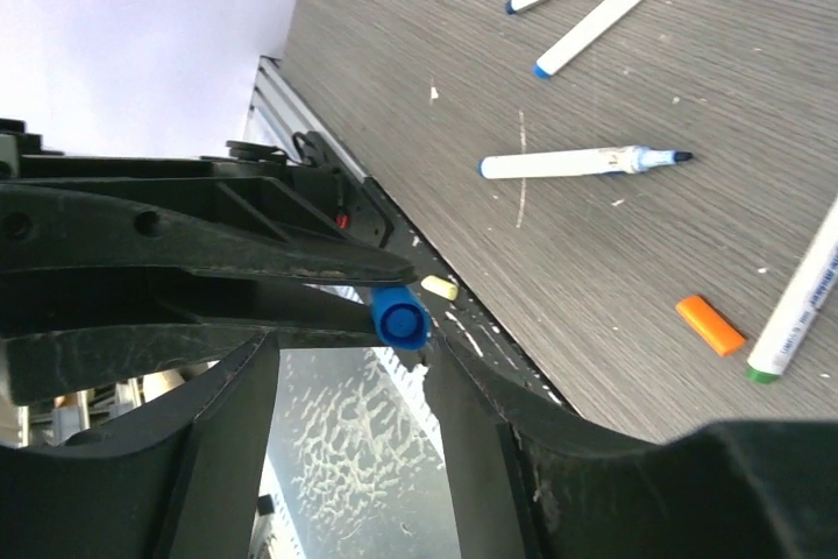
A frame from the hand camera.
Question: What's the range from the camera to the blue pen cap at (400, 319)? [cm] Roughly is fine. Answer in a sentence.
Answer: The camera is 15 cm from the blue pen cap at (400, 319).

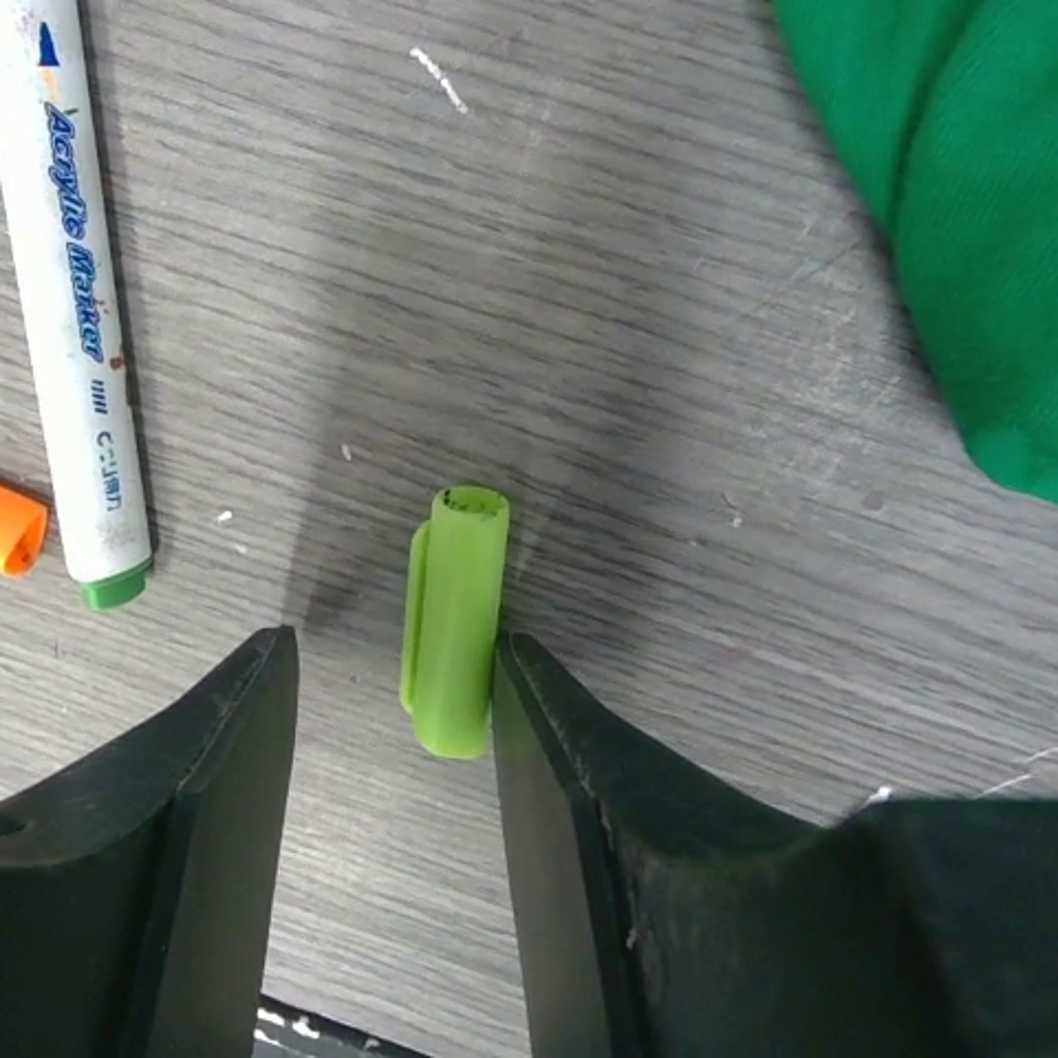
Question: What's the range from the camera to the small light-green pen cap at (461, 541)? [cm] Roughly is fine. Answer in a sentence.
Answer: The camera is 13 cm from the small light-green pen cap at (461, 541).

